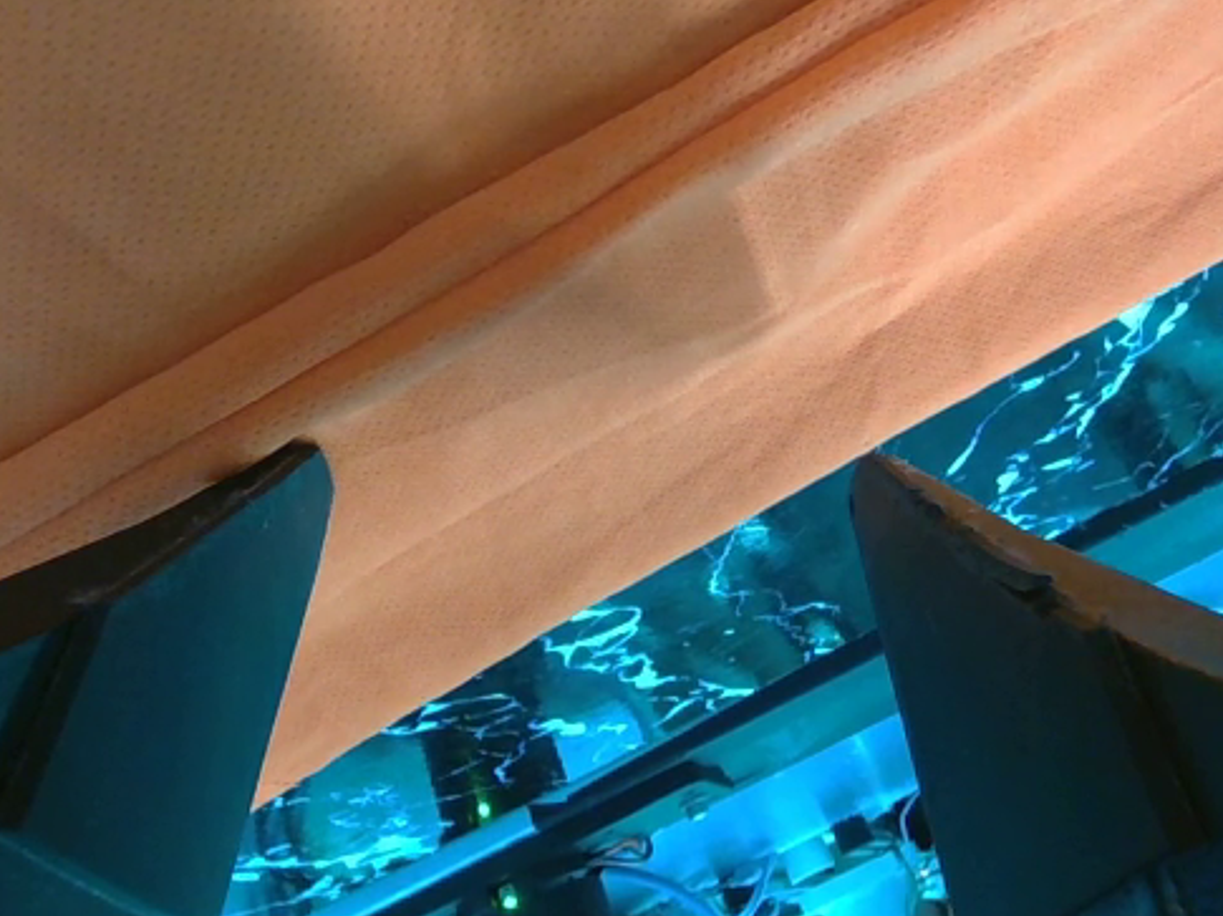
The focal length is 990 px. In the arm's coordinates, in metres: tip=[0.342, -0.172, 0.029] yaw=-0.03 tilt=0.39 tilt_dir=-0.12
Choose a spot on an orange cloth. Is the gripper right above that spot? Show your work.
Orange cloth: at (578, 124)
Going straight down, the gripper lands at: (558, 415)
Error right in the image ~ 0.004 m
Error up in the image ~ 0.055 m
Image right, in the arm's axes = (cos(yaw), sin(yaw)) = (cos(-0.03), sin(-0.03)) = (1.000, -0.030)
Image up, in the arm's axes = (-sin(yaw), cos(yaw)) = (0.030, 1.000)
Move = error right * image right + error up * image up = 0.004 * (1.000, -0.030) + 0.055 * (0.030, 1.000) = (0.006, 0.055) m
Goal = tip + move = (0.342, -0.172) + (0.006, 0.055) = (0.348, -0.117) m
Length of the move = sqrt(0.006**2 + 0.055**2) = 0.055 m
Lined up (within 0.02 m)? 0.055 >= 0.02, so no
